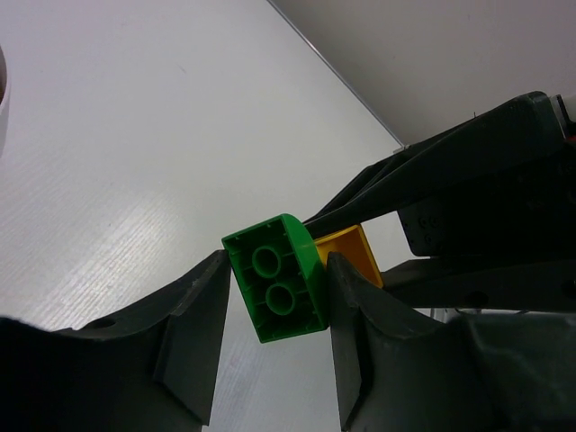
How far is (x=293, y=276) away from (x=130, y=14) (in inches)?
15.64

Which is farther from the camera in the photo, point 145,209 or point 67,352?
point 145,209

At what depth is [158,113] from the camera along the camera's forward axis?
363mm

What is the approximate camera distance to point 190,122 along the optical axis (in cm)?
38.5

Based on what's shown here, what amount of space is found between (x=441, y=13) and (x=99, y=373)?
722mm

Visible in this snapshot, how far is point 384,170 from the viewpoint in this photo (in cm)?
18.2

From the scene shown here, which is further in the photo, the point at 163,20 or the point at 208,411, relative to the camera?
the point at 163,20

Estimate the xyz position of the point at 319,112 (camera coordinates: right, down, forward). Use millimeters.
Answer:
(46, -169, 551)

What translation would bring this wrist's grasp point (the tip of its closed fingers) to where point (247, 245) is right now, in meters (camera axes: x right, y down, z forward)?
(-0.012, -0.006, -0.001)

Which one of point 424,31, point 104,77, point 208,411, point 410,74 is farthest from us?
point 410,74

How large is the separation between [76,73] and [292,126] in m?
0.26

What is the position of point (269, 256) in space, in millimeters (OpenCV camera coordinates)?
(-9, 15, 146)

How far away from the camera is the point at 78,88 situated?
31.9cm

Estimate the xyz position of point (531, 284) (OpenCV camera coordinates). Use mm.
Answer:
(90, 24, 131)

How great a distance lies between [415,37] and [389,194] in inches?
23.98

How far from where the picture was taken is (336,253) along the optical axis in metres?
0.14

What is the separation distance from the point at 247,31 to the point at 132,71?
0.723ft

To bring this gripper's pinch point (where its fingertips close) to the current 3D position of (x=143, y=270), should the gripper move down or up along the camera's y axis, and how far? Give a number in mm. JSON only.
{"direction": "down", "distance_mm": 26}

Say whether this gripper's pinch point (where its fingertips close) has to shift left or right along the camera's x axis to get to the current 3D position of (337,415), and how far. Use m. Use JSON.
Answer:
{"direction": "right", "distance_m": 0.017}

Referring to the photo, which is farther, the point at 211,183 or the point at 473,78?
the point at 473,78

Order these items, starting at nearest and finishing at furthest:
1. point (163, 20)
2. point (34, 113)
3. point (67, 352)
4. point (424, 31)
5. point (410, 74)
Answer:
point (67, 352) → point (34, 113) → point (163, 20) → point (424, 31) → point (410, 74)

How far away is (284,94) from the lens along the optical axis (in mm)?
512

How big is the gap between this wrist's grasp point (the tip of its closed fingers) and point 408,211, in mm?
90

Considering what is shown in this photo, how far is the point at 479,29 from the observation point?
593 mm

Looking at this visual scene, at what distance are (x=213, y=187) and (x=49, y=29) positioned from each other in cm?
20.8

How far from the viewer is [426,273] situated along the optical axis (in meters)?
0.16

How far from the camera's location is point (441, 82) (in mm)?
673
